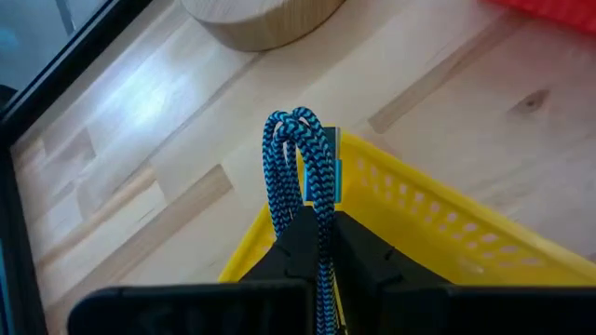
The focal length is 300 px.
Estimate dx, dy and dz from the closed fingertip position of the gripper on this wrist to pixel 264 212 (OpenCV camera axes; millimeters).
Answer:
(-26, 0, 23)

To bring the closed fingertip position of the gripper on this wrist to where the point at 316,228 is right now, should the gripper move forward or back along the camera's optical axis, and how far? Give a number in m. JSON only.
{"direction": "back", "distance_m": 0.021}

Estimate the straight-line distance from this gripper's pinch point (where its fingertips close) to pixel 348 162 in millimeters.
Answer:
46

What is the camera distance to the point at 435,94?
173mm

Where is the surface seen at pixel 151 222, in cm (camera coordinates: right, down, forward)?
(-11.4, 4.1, 23.0)

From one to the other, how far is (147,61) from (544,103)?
29.2 centimetres

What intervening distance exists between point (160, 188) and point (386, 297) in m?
0.217

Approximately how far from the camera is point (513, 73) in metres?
0.161

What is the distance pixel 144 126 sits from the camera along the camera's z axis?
253 millimetres

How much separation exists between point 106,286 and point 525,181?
29.2cm

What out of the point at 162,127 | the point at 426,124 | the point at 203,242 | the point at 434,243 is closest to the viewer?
the point at 434,243

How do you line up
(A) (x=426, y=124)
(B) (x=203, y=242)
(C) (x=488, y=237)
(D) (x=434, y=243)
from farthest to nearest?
(B) (x=203, y=242) → (A) (x=426, y=124) → (D) (x=434, y=243) → (C) (x=488, y=237)

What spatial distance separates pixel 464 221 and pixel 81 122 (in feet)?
1.070

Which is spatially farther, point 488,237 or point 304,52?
point 304,52

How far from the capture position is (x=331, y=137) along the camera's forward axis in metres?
0.113

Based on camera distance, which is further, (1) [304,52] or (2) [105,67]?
(2) [105,67]

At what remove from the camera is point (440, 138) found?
0.551 feet

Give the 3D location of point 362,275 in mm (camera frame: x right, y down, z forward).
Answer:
(14, 24, 69)

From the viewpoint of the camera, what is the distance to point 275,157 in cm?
10.7

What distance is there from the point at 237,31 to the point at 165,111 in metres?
0.096

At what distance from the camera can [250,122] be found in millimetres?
215

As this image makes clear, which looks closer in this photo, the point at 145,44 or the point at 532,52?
the point at 532,52

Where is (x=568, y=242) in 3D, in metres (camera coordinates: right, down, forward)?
(0.125, 0.034, 0.139)

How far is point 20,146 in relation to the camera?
0.311 meters

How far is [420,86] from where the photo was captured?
0.177 m

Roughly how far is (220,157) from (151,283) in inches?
4.13

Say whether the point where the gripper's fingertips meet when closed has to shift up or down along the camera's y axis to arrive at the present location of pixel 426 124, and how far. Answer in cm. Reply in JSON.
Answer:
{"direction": "up", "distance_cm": 4.5}
